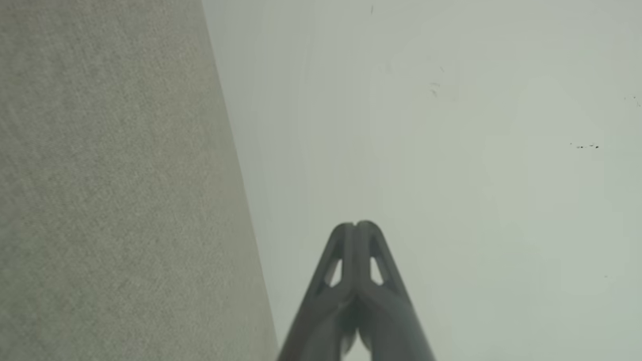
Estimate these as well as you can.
Range to the surface at (172,307) in cm? Answer in JSON.
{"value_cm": 26.9}
Please estimate how far the surface at (624,237) lies from the surface at (41,110). (Unit: cm) Answer in JSON.
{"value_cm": 81.1}
What's the z-distance of the surface at (624,237) from the camera in cm? Answer in JSON.
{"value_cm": 62.9}
